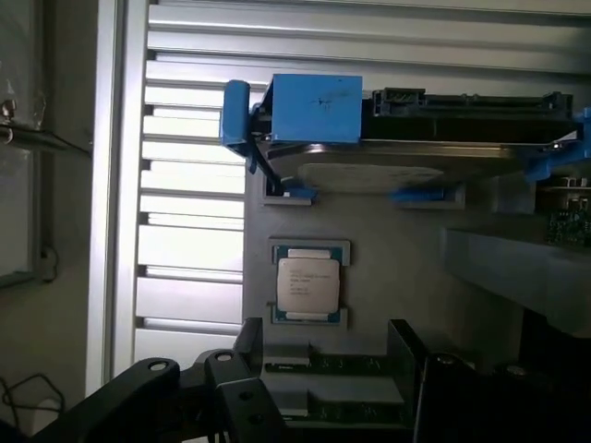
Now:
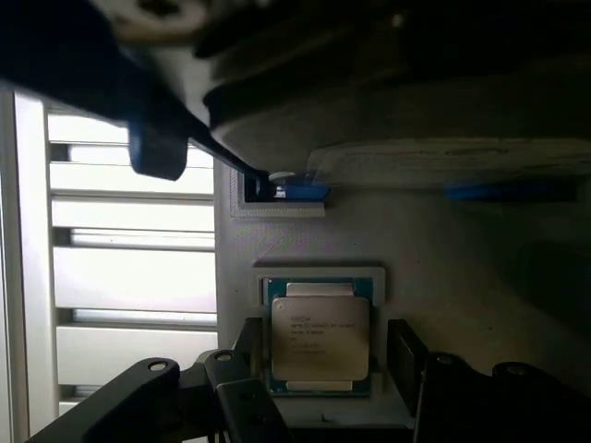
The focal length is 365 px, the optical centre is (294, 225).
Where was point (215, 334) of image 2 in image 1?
[241, 285]
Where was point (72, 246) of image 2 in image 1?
[150, 225]
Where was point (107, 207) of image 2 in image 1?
[175, 200]
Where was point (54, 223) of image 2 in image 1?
[141, 210]
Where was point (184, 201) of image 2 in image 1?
[225, 198]
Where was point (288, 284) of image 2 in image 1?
[289, 250]
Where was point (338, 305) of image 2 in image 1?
[320, 264]
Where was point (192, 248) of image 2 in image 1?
[228, 228]
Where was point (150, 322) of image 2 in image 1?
[198, 276]
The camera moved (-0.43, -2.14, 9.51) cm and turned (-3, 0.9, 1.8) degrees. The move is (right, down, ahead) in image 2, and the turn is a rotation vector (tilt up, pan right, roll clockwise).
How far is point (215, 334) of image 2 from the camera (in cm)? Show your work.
Match in image 1: (241, 285)
Lens distortion: small
Without the rotation = (241, 285) rotated by (3, -0.9, -1.8) degrees = (237, 267)
Parallax in y = 267 − 334 = -67 px
Pixels from centre = 267 − 225 = 42 px
Depth = (focal length × move down − pixels from centre × move ahead) / parallax = (365 × (-2.14) − 42 × 9.51) / (-67) = (-781.1 − 399.42) / (-67) = -1180.52 / (-67) = 17.6 cm
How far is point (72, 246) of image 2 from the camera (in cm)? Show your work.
Match in image 1: (150, 225)
Lens distortion: small
Without the rotation = (150, 225) rotated by (3, -0.9, -1.8) degrees = (143, 210)
Parallax in x = 143 − 72 = 71 px
Pixels from centre = 143 − 294 = -151 px
Depth = (focal length × move right − pixels from centre × move ahead) / parallax = (365 × (-0.43) − (-151) × 9.51) / 71 = (-156.95 − (-1436.01)) / 71 = 1279.06 / 71 = 18.0 cm
